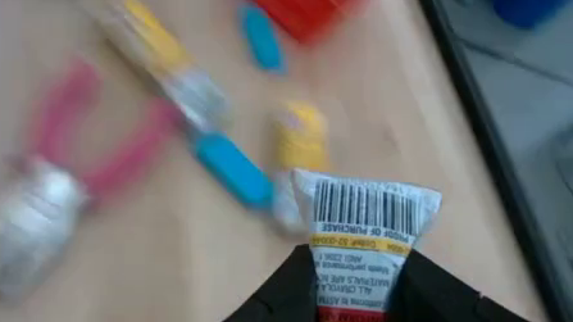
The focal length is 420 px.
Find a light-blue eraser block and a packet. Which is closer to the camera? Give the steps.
Light-blue eraser block: at (219, 154), depth ≈ 25.2 cm
Packet: at (369, 214), depth ≈ 9.2 cm
Depths: 9.2 < 25.2
Answer: packet
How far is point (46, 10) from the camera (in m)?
0.251
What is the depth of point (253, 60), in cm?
31.7
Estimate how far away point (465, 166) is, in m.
0.394
